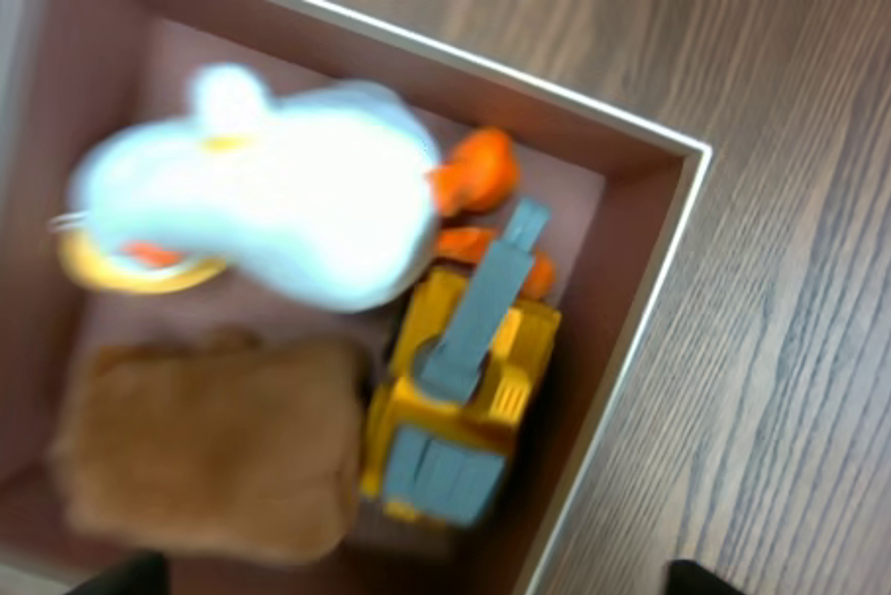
To keep the brown plush located at x=207, y=450 from colliding with the yellow toy vehicle located at x=473, y=350, which sideways direction in the image should it not be moved, right or left? -> Right.
To drag the brown plush located at x=207, y=450 away from the yellow toy vehicle located at x=473, y=350, should I pull it rightward in the picture? -> No.
